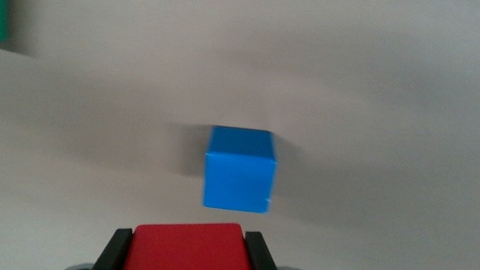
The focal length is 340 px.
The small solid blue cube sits 24.2 cm from the camera.
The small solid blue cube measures 4.8 cm across.
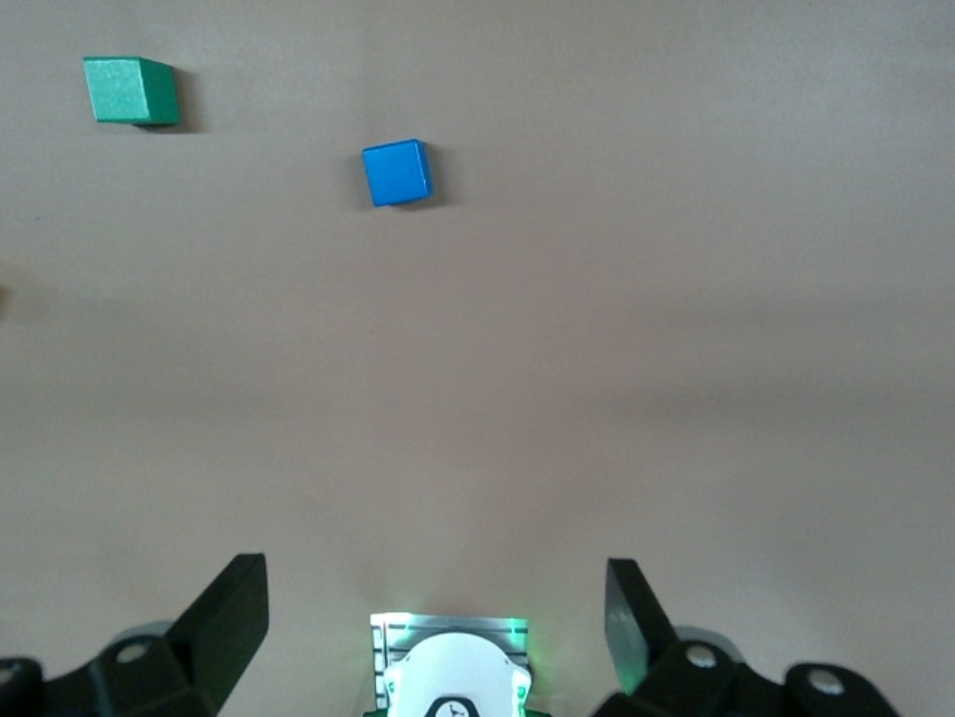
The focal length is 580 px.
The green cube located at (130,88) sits 48.0 cm from the camera.
